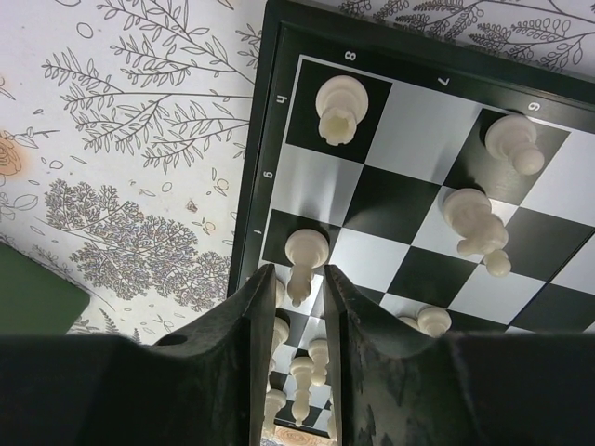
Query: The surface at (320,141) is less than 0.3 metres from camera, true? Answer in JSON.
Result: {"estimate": true}
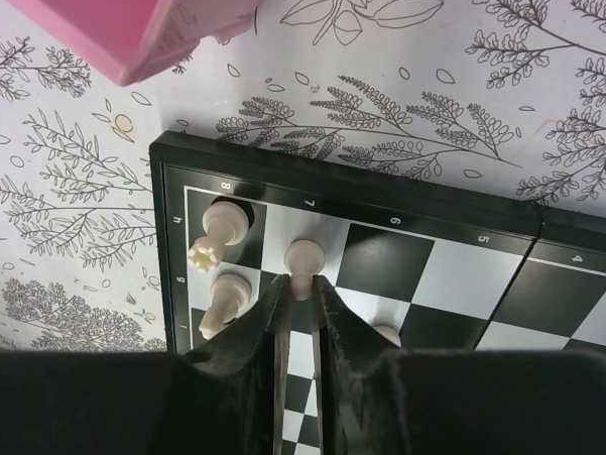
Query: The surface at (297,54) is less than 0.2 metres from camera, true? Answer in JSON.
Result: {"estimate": true}
